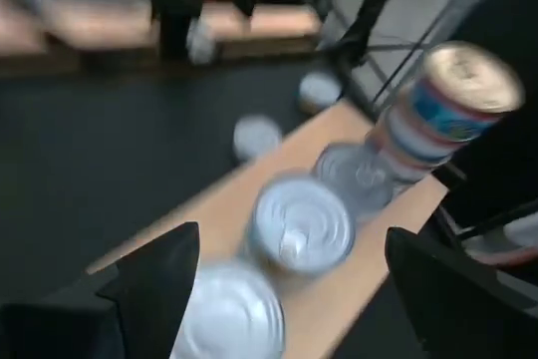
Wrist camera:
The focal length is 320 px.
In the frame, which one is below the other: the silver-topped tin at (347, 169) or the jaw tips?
The jaw tips appear below the silver-topped tin at (347, 169) in the frame.

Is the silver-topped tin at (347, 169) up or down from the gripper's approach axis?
Move the gripper down.

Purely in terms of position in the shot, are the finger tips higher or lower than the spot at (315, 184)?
The finger tips are lower in the shot.

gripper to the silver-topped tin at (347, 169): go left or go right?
That's right.

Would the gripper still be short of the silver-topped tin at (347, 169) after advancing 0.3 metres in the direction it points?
no

